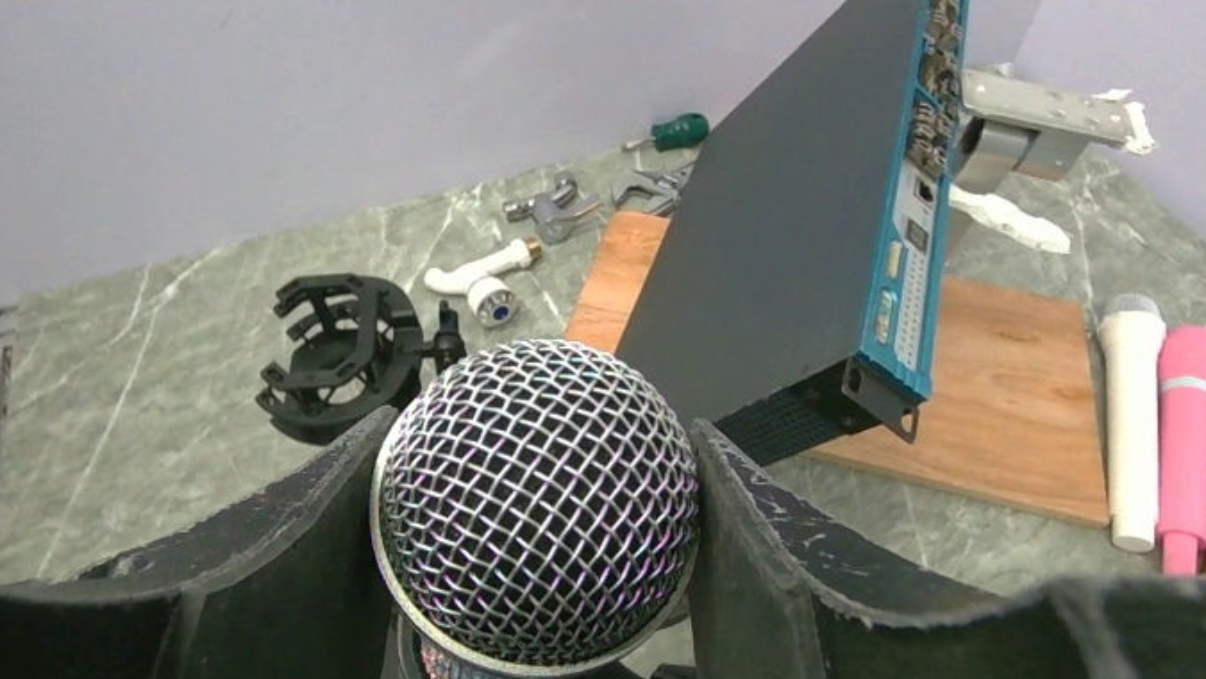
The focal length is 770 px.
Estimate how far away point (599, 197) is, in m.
0.79
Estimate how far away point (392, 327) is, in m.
0.46
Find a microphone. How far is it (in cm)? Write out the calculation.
Pixel: (536, 504)
Endpoints: (392, 594), (683, 428)
Apparent size = √((683 − 392)² + (594 − 428)²) = 335 px
Actual size ≈ 5.2 cm
Depth = focal length × actual size ÷ apparent size = 770 × 5.2 ÷ 335 = 12.0 cm
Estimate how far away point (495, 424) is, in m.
0.11
